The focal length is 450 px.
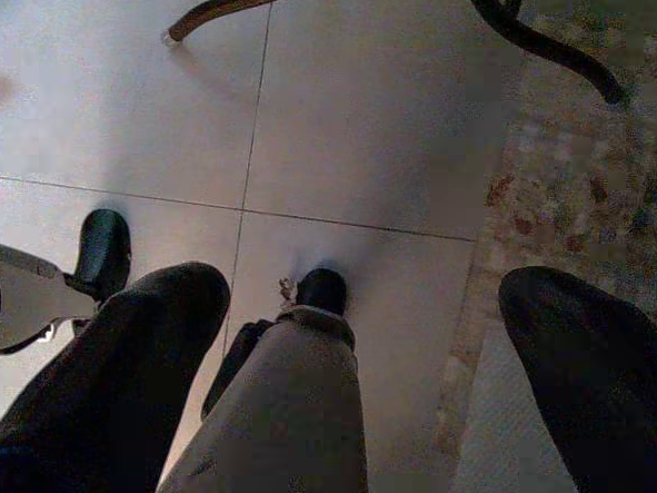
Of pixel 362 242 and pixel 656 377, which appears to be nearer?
pixel 656 377

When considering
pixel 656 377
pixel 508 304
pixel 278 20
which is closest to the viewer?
pixel 656 377

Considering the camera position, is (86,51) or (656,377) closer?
(656,377)

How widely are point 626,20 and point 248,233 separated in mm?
601

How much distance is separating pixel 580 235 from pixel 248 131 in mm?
487

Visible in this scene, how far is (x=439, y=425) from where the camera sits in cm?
65.4

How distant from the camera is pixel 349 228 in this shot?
636 mm

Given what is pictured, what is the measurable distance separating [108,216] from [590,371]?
659 millimetres

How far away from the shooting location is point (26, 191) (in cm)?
64.4

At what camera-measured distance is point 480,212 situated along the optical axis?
0.64 meters

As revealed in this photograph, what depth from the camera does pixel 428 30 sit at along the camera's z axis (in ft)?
2.04

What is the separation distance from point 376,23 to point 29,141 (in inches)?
20.38

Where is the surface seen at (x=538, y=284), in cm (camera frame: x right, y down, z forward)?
(4.1, 0.7, 9.0)

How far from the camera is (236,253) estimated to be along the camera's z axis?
63.8 centimetres

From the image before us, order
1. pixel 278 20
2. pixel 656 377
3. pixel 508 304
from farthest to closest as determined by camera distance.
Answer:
pixel 278 20
pixel 508 304
pixel 656 377

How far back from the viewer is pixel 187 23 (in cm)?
56.1

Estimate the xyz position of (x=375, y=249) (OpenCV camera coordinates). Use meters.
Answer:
(0.065, 0.005, 0.638)

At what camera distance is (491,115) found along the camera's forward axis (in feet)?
2.08

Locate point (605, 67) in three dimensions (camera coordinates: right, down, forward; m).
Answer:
(0.385, -0.249, 0.630)

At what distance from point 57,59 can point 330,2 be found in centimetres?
39.4

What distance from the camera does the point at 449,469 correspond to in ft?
2.15

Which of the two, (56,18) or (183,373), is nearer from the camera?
(183,373)

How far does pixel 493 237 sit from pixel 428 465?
1.111 feet
